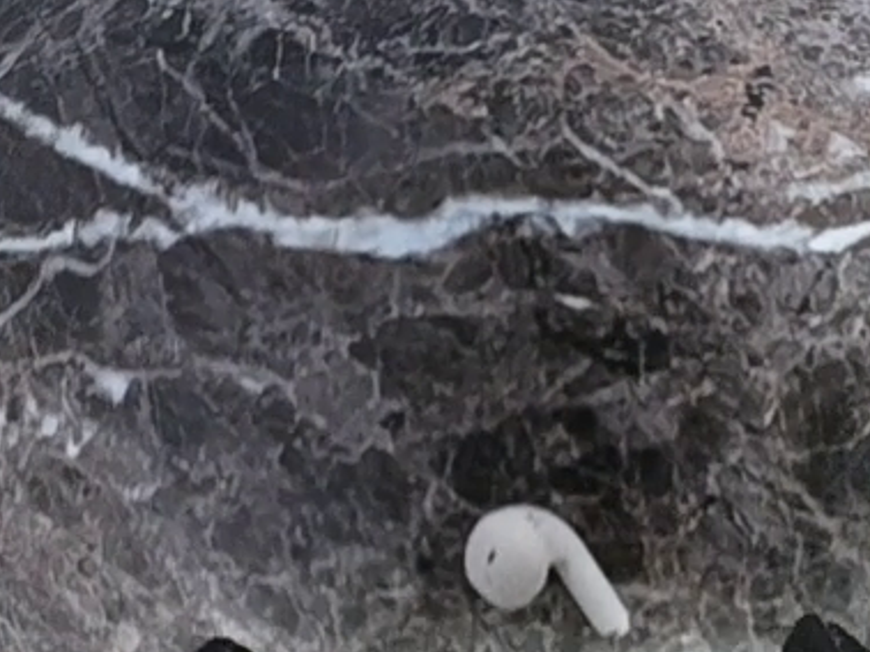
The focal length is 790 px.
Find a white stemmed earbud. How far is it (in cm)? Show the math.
Location: (519, 540)
Opposite edges: (468, 545), (609, 581)
Span in pixels = sqrt((609 - 468)^2 + (581 - 545)^2) = 146 px
Actual span: about 2.6 cm
Distance from the camera = focal length * actual span / span in pixels = 790 * 2.6 / 146 = 14.1 cm
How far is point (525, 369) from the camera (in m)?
0.14
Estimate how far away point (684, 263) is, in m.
0.14
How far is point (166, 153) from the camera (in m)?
0.15
